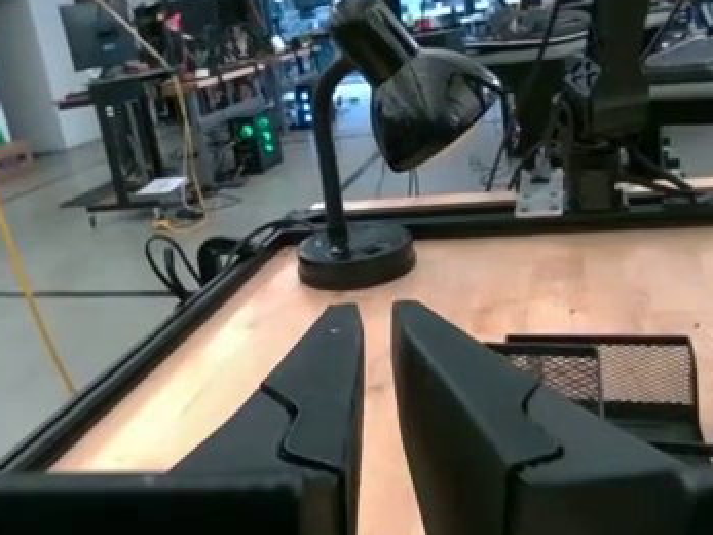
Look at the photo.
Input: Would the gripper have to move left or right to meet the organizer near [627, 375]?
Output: Right
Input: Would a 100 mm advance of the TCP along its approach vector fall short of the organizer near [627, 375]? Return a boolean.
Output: True
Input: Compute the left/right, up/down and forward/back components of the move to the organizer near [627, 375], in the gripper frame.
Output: Right 180 mm / down 174 mm / forward 242 mm
